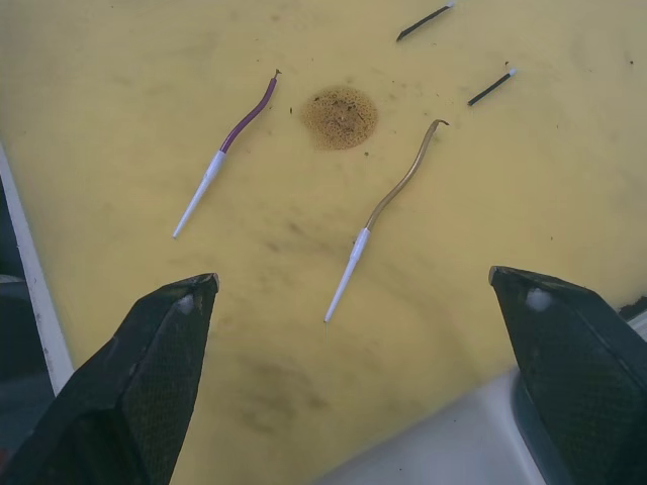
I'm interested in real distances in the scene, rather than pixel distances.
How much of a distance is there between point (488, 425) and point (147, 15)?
26.3cm

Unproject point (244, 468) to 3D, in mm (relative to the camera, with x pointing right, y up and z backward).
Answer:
(-28, -81, -139)

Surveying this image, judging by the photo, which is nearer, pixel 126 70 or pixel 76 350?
pixel 76 350

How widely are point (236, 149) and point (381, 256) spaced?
0.278ft

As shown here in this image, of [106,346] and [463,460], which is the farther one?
[463,460]

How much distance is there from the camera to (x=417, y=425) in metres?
0.159

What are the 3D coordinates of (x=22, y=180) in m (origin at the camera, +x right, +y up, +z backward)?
(-0.130, 0.027, -0.169)

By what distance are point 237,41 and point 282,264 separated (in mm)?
127

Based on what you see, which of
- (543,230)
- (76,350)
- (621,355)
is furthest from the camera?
(543,230)

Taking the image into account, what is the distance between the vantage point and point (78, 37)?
0.199 m

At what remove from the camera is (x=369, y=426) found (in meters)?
0.149

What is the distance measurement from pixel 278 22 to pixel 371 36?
0.053 metres

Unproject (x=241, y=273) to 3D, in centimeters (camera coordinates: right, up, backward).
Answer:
(-3.4, -1.3, -16.5)

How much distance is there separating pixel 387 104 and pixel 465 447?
0.166m

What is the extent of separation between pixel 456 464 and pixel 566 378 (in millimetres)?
108

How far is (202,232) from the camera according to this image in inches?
6.66

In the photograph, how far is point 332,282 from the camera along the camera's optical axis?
0.168 m

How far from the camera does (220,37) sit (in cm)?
21.0

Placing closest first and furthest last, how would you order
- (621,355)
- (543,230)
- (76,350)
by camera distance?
1. (621,355)
2. (76,350)
3. (543,230)

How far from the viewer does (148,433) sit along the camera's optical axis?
6.4 cm

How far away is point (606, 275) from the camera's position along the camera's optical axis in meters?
0.187

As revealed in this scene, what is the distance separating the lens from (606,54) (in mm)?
244

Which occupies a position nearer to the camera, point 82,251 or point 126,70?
point 82,251
